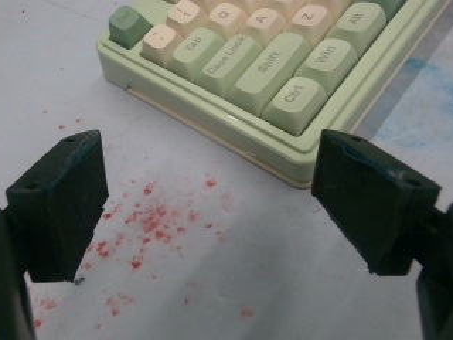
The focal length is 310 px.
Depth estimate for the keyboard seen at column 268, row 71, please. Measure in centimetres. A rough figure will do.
13 cm
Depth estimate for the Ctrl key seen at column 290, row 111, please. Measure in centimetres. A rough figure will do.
12 cm
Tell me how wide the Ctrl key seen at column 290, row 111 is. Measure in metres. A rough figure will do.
0.02 m
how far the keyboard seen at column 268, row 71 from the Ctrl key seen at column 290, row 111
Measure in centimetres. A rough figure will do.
2 cm
